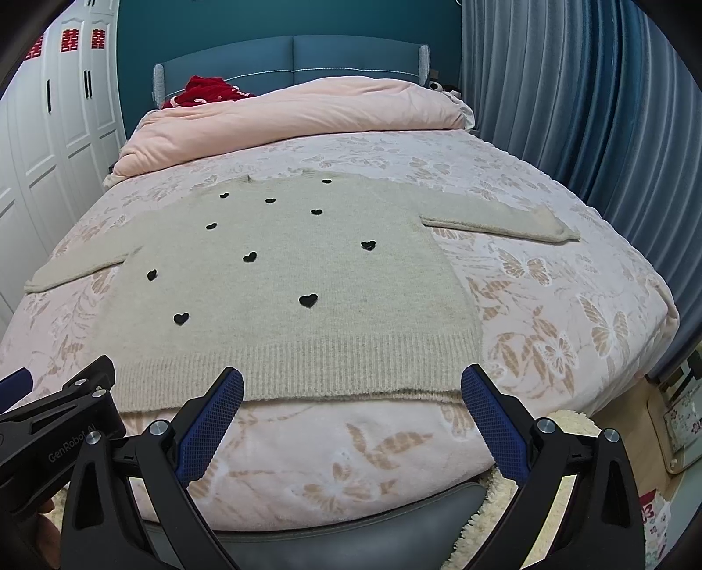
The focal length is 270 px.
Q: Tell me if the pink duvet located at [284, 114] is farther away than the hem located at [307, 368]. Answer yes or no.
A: yes
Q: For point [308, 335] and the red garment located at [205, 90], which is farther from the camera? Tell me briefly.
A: The red garment located at [205, 90] is more distant.
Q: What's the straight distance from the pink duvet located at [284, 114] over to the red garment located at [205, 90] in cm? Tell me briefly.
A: approx 58.4 cm
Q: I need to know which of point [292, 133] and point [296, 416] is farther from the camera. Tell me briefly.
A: My answer is point [292, 133].
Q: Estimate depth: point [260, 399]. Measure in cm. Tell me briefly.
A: Maybe 21.2 cm.
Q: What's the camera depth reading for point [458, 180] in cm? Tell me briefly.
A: 64.3 cm, roughly.
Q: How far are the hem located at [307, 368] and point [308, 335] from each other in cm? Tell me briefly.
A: 3.7 cm
